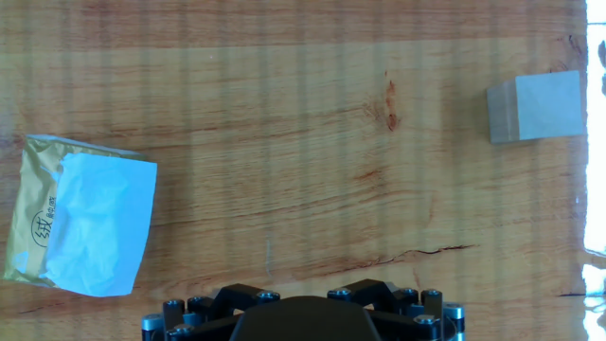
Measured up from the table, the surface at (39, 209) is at 63 mm.
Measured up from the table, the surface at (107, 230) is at 58 mm.
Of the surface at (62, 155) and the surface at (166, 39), the surface at (62, 155) is higher.
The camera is 449 mm above the table.
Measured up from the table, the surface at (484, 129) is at 0 mm.
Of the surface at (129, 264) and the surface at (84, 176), the surface at (84, 176) is higher.
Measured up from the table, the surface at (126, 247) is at 46 mm.
